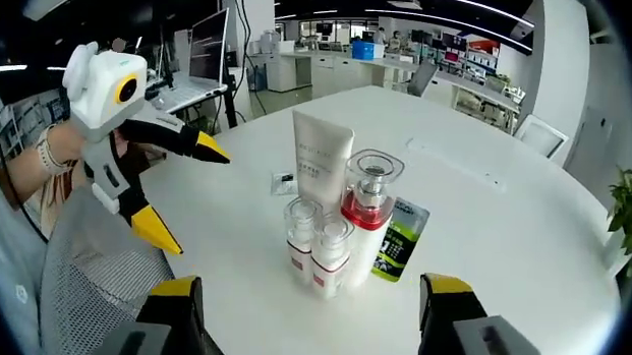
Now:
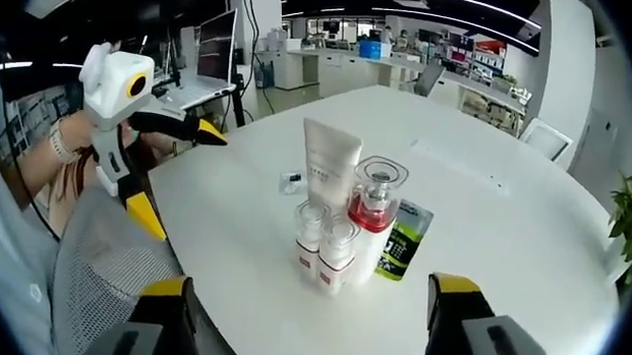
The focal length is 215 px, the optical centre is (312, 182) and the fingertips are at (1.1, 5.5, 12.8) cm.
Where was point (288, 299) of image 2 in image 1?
[281, 303]
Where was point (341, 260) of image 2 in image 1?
[335, 261]
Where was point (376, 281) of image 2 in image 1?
[372, 282]
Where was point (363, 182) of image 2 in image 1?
[357, 177]
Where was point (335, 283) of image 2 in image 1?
[329, 285]
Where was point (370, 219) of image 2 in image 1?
[365, 215]
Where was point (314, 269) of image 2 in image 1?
[308, 270]
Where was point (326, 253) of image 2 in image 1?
[318, 254]
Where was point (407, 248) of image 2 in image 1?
[404, 247]
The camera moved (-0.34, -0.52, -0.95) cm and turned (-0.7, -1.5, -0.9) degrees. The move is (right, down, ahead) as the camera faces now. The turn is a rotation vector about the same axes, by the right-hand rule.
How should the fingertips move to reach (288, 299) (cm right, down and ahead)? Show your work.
Match in image 1: (281, 303)
Lens distortion: too large to triangulate
Depth ≈ 23.2 cm
Right of the camera ≈ -2.9 cm
Down from the camera ≈ 14.1 cm
Offset = (right, down, depth) - fingertips = (-2.9, 14.1, 23.2) - (1.1, 5.5, 12.8) = (-4.0, 8.6, 10.4) cm
Would the fingertips close on that exact spot? no
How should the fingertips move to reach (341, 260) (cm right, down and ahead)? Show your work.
Match in image 1: (335, 261)
Lens distortion: small
With the camera's turn undone = (335, 261) rotated by (0.7, 1.5, 0.9) degrees = (339, 259)
Shift in x = 339 - 341 = -2 px, too small to triangulate
Depth ≈ 17.7 cm
Right of the camera ≈ 2.6 cm
Down from the camera ≈ 6.8 cm
Offset = (right, down, depth) - fingertips = (2.6, 6.8, 17.7) - (1.1, 5.5, 12.8) = (1.5, 1.3, 4.9) cm
Would the fingertips close on that exact spot? no
